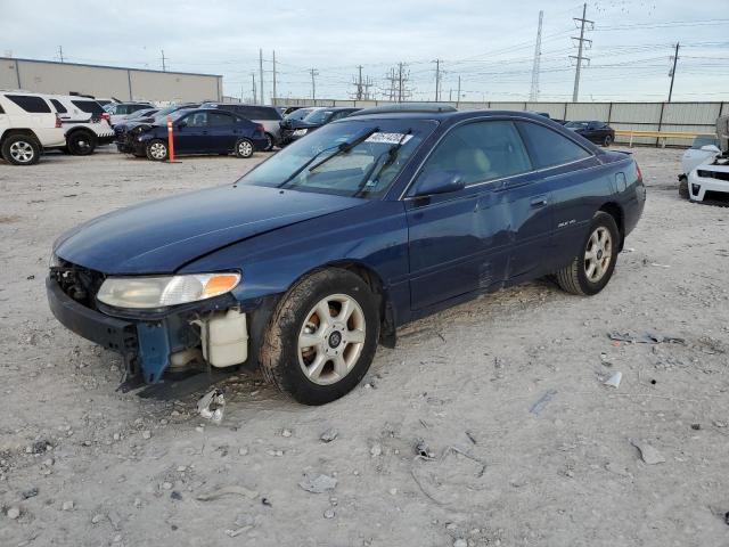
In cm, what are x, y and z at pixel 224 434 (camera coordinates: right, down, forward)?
(-69, 80, 287)

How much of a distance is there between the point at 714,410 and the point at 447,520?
175cm

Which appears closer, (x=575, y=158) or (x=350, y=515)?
(x=350, y=515)

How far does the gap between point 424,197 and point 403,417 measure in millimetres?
1259

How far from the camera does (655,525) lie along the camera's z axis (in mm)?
2234

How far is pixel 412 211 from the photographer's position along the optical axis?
333 centimetres

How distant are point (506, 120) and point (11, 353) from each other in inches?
146

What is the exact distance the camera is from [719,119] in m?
10.4

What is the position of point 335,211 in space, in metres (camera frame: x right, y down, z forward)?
(-0.16, -0.34, 3.15)

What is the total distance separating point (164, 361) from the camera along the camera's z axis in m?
2.60

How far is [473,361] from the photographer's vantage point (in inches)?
146

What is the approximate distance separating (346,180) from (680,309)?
2.97 metres

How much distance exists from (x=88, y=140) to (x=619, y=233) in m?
16.4

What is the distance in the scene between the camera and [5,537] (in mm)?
2166

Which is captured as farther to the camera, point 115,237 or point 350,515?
point 115,237

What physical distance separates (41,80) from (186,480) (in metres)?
61.2

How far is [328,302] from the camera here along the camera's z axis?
121 inches

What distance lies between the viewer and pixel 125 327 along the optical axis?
259cm

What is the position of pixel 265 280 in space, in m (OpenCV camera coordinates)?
(-0.47, 0.04, 2.75)

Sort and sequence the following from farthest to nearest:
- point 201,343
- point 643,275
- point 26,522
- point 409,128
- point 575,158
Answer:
point 643,275, point 575,158, point 409,128, point 201,343, point 26,522

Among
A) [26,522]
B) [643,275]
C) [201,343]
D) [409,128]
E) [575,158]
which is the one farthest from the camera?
[643,275]

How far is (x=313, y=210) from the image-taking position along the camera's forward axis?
125 inches

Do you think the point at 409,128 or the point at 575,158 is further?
the point at 575,158
